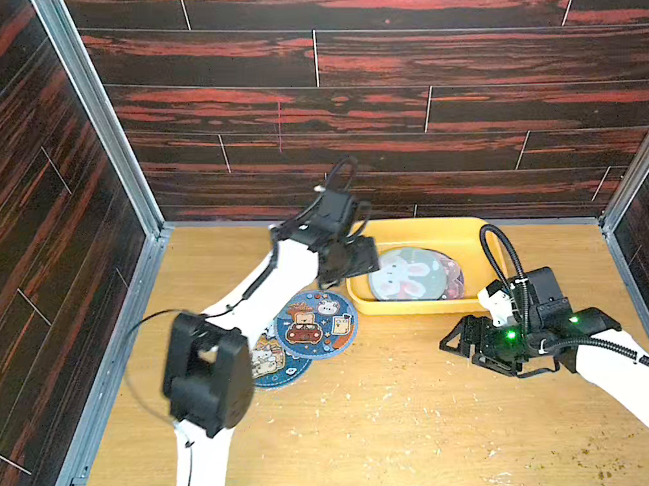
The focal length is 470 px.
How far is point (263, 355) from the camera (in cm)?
98.3
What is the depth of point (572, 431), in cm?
88.9
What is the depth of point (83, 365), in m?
0.951
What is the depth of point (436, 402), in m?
0.927
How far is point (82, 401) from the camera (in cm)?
95.3
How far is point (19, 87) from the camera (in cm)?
77.6
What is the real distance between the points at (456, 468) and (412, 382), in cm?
17.8
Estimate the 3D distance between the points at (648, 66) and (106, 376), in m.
1.264
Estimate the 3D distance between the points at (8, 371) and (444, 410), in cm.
74.1
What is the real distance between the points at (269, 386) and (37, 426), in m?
0.394
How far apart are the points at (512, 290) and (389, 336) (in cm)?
36.9
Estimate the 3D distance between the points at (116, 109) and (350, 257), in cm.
61.9
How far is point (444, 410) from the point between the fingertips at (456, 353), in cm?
13.8
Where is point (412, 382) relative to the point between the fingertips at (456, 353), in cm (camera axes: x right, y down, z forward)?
-6.7, 7.7, 10.8
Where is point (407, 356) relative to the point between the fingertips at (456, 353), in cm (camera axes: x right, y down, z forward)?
-7.3, 3.1, 13.8
